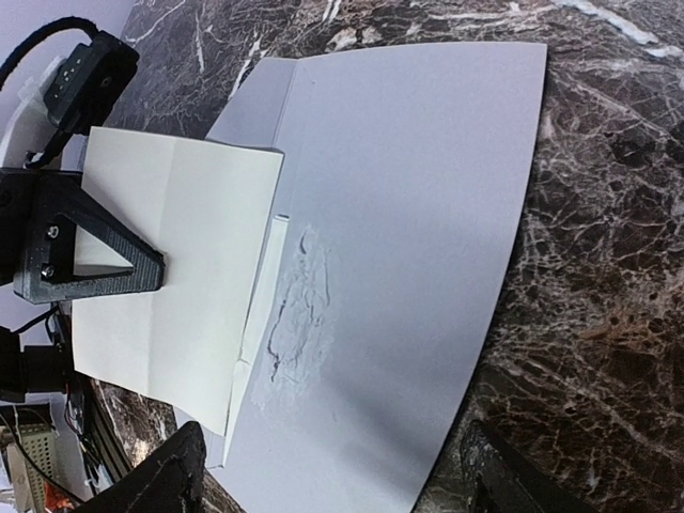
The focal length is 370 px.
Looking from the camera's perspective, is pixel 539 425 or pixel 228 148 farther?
pixel 228 148

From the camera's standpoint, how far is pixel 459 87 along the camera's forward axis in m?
0.11

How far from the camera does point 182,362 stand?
0.17 m

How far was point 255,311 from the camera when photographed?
6.07 inches

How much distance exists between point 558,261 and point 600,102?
48mm

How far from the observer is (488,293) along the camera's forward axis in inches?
3.78

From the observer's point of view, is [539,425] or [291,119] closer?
[539,425]

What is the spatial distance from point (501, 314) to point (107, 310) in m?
0.18

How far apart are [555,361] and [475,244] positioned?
4.1 centimetres

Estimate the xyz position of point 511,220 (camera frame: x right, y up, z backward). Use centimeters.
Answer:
(5.0, 1.0, -9.4)

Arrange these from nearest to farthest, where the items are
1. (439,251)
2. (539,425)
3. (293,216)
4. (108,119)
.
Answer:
(539,425) < (439,251) < (293,216) < (108,119)

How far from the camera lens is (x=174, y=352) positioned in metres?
0.17

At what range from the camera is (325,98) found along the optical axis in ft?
0.46

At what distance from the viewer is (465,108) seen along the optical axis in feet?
0.34

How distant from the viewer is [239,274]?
16.0 cm

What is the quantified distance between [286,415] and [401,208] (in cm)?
9.2

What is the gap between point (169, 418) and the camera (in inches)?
8.07

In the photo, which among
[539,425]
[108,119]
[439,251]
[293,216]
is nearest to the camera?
[539,425]

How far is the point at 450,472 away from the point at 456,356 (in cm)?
3.9

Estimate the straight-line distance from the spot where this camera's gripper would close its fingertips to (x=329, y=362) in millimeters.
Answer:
37

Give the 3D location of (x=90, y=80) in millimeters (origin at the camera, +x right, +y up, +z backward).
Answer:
(-116, 85, -136)

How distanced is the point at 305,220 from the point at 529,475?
11.4cm

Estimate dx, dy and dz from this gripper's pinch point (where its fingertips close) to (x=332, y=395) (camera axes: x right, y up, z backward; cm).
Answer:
(0.0, 0.2, -3.2)

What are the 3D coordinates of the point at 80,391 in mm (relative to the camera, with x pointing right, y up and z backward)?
(-284, -152, -328)

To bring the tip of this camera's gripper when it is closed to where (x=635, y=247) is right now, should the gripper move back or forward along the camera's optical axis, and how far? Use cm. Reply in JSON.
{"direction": "back", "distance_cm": 2.2}

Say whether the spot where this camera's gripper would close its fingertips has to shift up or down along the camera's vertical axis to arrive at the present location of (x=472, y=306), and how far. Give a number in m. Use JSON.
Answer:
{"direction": "up", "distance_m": 0.038}

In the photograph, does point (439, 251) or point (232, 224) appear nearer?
point (439, 251)
